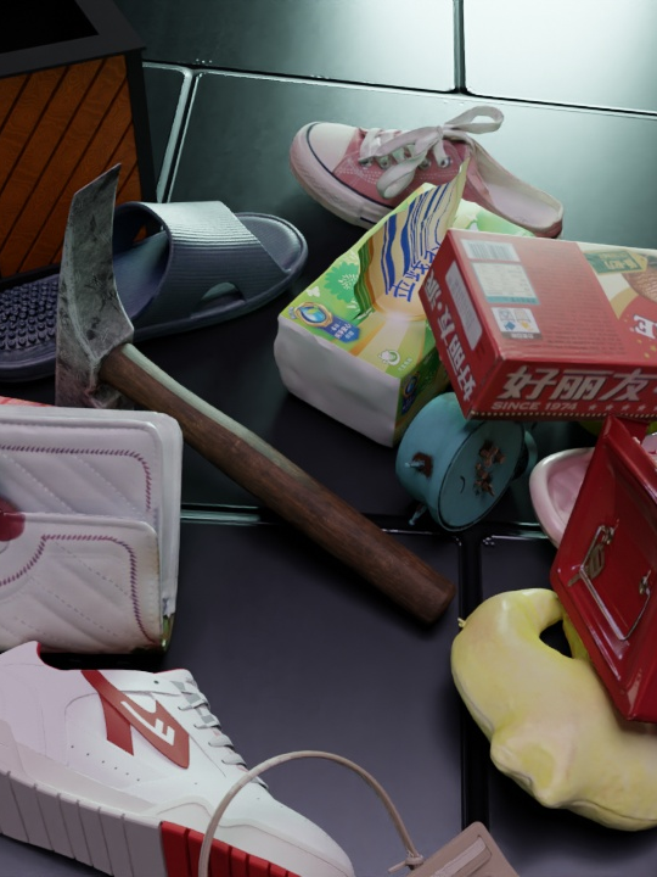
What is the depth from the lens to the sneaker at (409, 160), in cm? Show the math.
Edges: (301, 186), (557, 200)
Physical span across the line of sight ~ 21.0 cm
Span in the image = sqrt((557 - 301)**2 + (200 - 186)**2) = 256 px
Focal length ~ 1120 px
Distance = focal length * physical span / span in the image = 1120 * 21.0 / 256 = 91.9 cm
